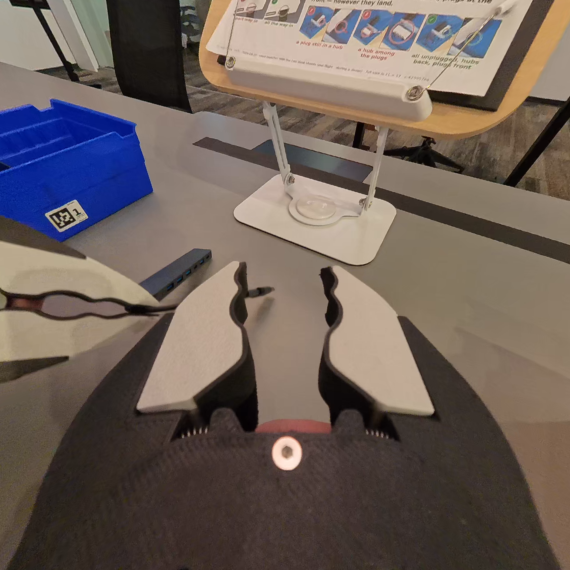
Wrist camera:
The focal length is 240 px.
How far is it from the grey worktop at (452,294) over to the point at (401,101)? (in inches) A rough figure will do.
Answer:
8 inches
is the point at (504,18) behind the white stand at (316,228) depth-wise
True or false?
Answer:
False
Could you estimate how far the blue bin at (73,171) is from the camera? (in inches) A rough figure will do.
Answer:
12 inches
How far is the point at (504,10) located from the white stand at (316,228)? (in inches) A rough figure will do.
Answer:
10 inches
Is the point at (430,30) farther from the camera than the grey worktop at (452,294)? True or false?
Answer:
False
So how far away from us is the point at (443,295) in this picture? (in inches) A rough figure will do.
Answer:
11 inches
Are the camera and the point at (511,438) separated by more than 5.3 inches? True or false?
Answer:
True
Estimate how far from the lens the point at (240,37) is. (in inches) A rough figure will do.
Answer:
10 inches
